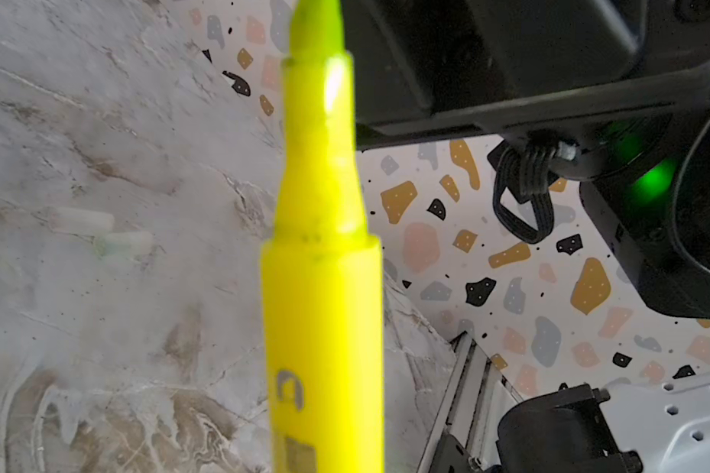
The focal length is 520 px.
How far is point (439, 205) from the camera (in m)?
0.65
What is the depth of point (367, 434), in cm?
6.1
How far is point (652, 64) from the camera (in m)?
0.09
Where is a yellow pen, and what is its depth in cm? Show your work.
Location: (322, 251)
Opposite edges: (266, 349), (381, 348)
Apparent size = √((381 − 266)² + (349 − 348)²) = 115 px
Real size ≈ 1.3 cm
Distance from the camera = focal length × real size / apparent size = 520 × 1.3 / 115 = 5.9 cm
